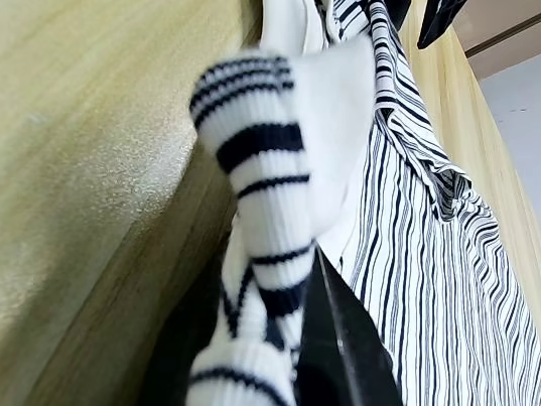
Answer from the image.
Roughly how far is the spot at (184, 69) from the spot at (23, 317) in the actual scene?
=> 8.5 centimeters
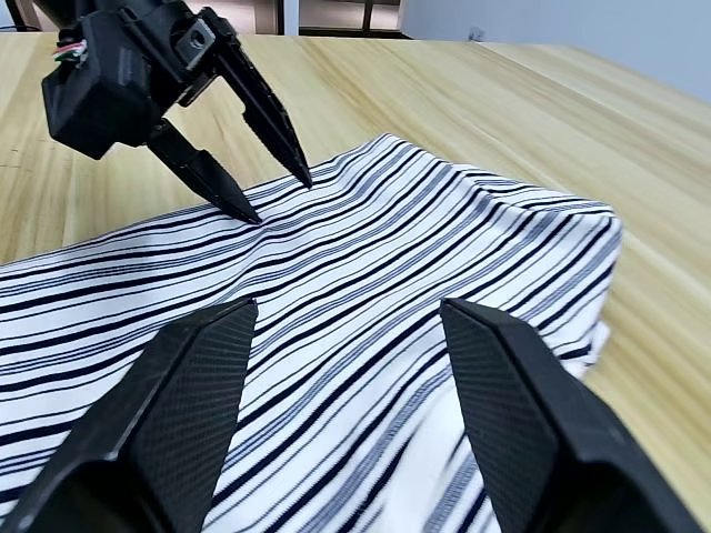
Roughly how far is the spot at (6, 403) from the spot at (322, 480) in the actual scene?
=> 13.4 centimeters
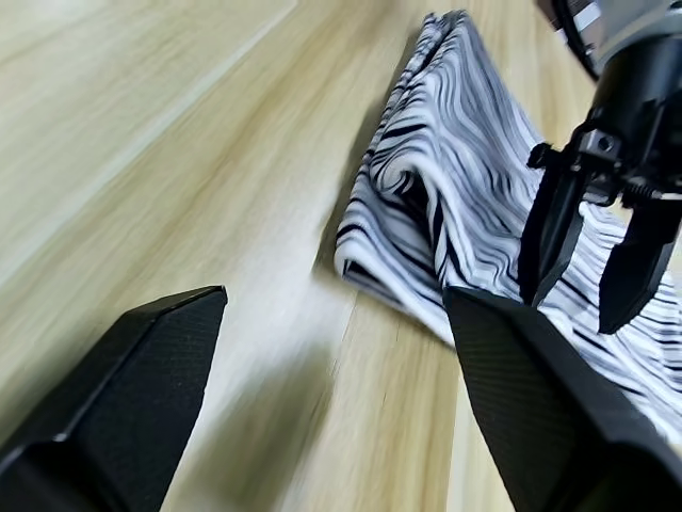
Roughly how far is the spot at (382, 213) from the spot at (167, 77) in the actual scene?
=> 11.0 centimeters
